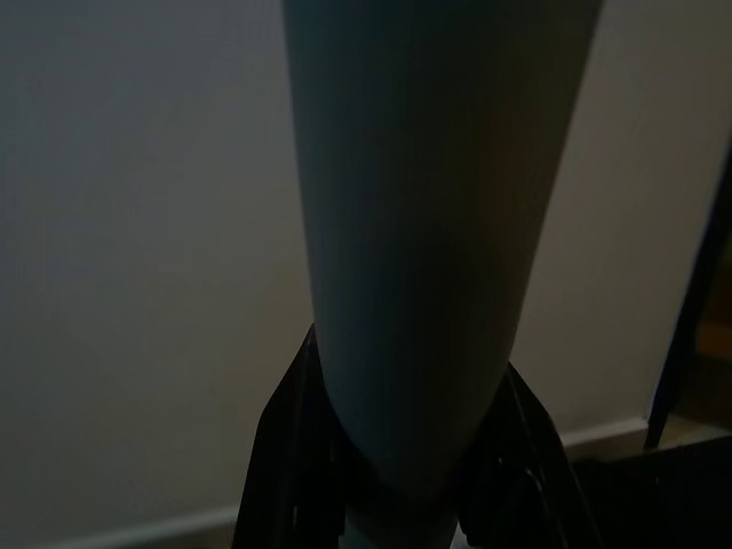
**How far off is the surface at column 404, row 478 from whoever took this picture (centimetres)? Return JSON.**
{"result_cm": 6.9}

**What's the depth to the surface at column 387, row 423 (centimetres)? Return JSON.**
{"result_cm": 6.3}

**What's the depth to the surface at column 697, row 214 (centimetres)? Return JSON.**
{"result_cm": 54.0}

